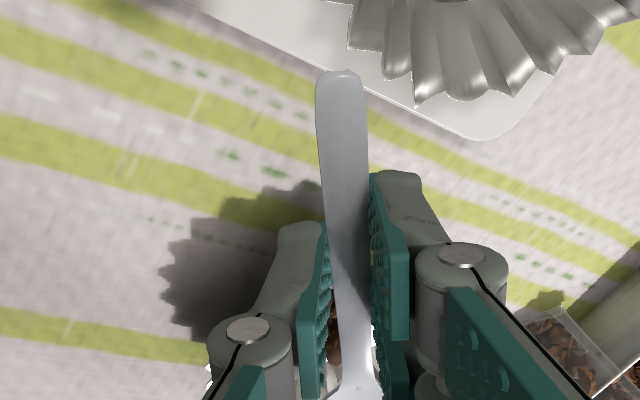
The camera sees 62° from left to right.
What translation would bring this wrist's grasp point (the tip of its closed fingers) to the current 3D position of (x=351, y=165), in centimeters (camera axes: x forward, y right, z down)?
(0.2, 0.0, -2.8)

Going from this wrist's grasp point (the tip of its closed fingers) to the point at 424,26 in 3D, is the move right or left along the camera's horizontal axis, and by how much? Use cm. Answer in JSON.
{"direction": "right", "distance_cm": 3.1}

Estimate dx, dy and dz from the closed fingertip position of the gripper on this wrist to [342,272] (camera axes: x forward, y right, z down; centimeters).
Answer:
(1.4, -0.1, 0.0)

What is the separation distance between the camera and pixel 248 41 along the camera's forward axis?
0.22 metres

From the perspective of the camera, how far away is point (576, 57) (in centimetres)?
26.2

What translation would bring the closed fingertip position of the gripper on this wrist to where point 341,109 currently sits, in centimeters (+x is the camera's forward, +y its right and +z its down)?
(-0.4, -0.2, -4.1)

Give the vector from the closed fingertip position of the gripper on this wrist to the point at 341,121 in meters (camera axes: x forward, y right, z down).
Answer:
(-0.003, -0.002, -0.038)

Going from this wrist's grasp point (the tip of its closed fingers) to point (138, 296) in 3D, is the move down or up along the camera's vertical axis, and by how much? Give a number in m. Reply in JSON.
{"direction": "down", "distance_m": 0.032}

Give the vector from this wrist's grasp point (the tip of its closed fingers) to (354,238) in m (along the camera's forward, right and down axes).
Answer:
(0.009, 0.001, -0.010)

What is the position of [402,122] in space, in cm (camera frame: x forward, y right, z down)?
(25.9, 4.0, -3.8)

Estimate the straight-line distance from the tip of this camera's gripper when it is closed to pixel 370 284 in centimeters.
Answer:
1.7

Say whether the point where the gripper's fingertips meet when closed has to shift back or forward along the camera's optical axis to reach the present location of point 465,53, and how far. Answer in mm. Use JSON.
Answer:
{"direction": "forward", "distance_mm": 72}

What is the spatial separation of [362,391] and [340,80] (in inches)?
3.93

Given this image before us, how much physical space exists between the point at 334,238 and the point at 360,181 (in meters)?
0.02

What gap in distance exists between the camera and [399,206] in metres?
0.11

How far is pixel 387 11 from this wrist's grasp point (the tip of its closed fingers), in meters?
0.11

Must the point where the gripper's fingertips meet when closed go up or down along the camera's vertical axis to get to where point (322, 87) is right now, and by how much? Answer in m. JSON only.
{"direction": "up", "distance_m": 0.046}

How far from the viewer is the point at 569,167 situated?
30.7cm

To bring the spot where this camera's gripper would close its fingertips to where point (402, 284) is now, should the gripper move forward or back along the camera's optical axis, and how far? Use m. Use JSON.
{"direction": "back", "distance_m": 0.035}
